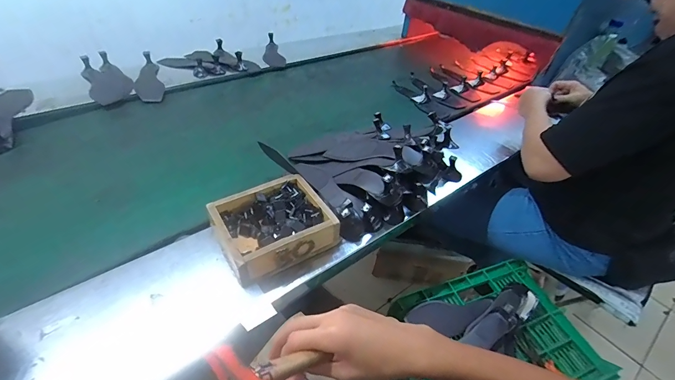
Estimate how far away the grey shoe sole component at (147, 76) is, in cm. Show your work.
Edge pixels: (149, 52), (137, 96)
Actual span ≈ 13.8 cm
Span in pixels = √((149 − 137)² + (96 − 52)²) = 46 px
Focal length ≈ 330 px
Depth = focal length × actual span ÷ span in pixels = 330 × 13.8 ÷ 46 = 99.0 cm
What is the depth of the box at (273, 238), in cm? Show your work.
Edge pixels: (224, 254), (330, 208)
Actual span ≈ 20.2 cm
Span in pixels = √((330 − 224)² + (254 − 208)²) = 116 px
Depth = focal length × actual span ÷ span in pixels = 330 × 20.2 ÷ 116 = 57.5 cm
